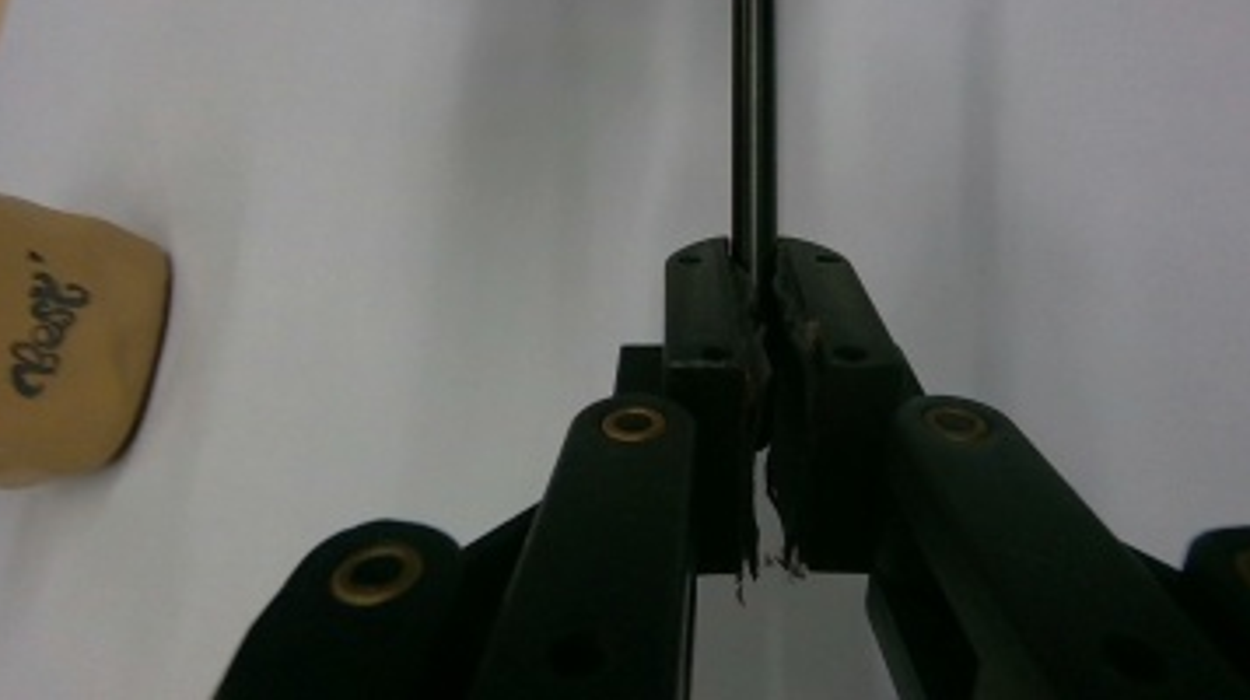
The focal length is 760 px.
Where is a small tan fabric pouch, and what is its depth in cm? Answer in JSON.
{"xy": [54, 285], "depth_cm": 20.9}
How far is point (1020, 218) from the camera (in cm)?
12.7
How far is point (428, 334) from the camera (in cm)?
18.3
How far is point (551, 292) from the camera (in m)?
0.169
